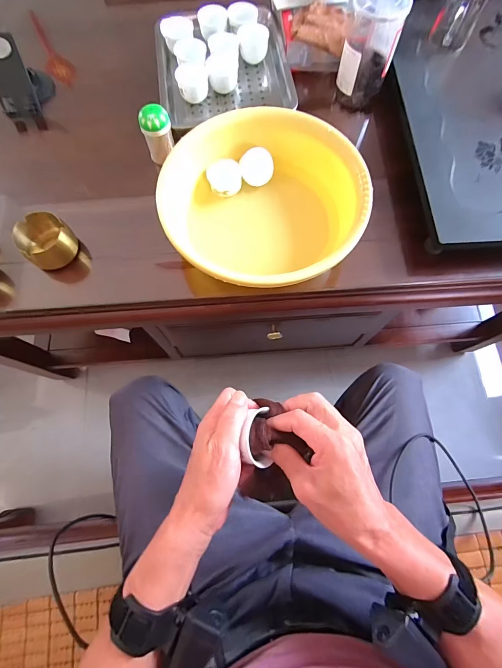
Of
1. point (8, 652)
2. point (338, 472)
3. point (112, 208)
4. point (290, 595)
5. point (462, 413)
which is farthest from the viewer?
point (462, 413)

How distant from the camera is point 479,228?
47.7 cm

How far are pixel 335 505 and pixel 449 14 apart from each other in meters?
0.786

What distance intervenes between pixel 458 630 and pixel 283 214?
53.2 centimetres

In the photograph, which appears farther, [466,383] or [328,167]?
[466,383]

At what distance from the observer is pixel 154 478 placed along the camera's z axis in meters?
0.511

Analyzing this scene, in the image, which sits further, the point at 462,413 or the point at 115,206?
the point at 462,413

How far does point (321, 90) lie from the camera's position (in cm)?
69.8

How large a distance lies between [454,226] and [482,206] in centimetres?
6.9

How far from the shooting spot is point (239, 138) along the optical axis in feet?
1.701

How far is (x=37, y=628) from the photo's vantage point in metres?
0.466

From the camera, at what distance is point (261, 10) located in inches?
25.05

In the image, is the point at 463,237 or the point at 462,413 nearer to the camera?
the point at 463,237

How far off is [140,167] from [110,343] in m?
0.427

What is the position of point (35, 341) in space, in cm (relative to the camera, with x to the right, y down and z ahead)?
(-56.5, 2.0, 87.6)

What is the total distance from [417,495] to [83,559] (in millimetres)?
613

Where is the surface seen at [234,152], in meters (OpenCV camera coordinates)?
(-0.026, -0.287, 0.527)

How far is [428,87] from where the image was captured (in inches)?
22.24

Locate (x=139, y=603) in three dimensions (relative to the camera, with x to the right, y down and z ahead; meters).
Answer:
(-0.092, 0.222, 0.275)

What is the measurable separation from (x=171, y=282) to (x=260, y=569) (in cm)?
64.9

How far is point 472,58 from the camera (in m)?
0.594

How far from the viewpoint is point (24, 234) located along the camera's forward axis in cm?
51.0

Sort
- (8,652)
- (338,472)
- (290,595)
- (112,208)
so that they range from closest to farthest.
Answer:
(338,472) < (290,595) < (8,652) < (112,208)
